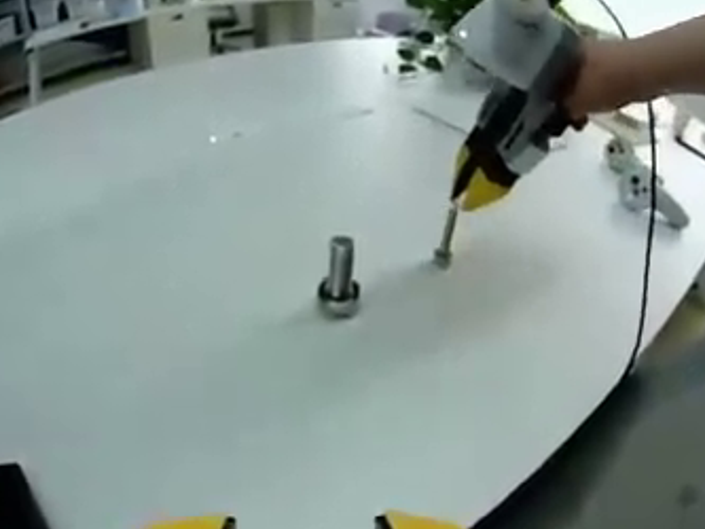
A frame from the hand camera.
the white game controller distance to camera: 0.516 metres
